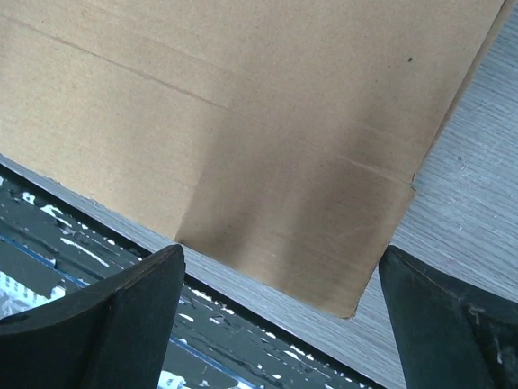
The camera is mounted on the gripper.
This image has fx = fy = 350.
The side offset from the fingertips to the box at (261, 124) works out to 6 millimetres left.
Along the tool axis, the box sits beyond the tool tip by 21 millimetres.
